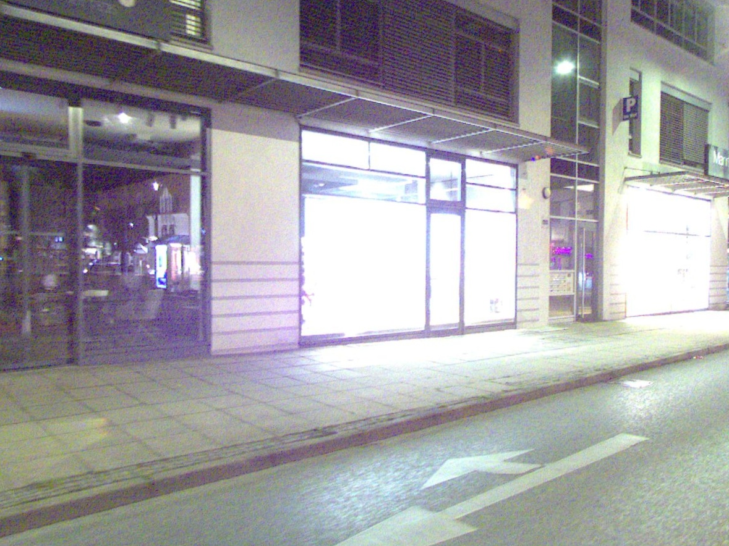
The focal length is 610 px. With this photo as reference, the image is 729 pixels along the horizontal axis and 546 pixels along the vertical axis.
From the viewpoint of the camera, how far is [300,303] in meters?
9.83

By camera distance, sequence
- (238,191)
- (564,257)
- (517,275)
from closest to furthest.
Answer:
(238,191)
(517,275)
(564,257)

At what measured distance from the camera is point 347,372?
312 inches

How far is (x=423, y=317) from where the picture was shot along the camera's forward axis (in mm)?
11948

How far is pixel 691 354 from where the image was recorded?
1101cm

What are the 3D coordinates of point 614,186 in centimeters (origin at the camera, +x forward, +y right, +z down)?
(1679, 654, -219)

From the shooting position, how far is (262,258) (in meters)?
9.34

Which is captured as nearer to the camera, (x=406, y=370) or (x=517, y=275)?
(x=406, y=370)

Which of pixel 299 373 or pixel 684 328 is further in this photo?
pixel 684 328

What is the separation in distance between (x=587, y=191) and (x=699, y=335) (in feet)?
16.6

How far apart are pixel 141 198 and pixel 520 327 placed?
8.68 metres

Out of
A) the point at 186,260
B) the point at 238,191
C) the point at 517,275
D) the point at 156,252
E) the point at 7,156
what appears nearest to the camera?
the point at 7,156

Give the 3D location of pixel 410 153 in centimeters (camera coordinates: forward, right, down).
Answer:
(1188, 86, -220)

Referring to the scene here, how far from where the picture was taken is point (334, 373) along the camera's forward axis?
7788mm

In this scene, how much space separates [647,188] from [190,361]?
55.6ft

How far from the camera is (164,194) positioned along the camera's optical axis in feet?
39.6

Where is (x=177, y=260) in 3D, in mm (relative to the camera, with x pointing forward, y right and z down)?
(10854, -3383, -219)

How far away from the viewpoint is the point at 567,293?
17451 millimetres

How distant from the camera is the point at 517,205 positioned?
1393 cm

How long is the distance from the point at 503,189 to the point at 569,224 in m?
3.11

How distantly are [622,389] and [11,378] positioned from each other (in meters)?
7.30

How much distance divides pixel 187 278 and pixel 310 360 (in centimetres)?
390
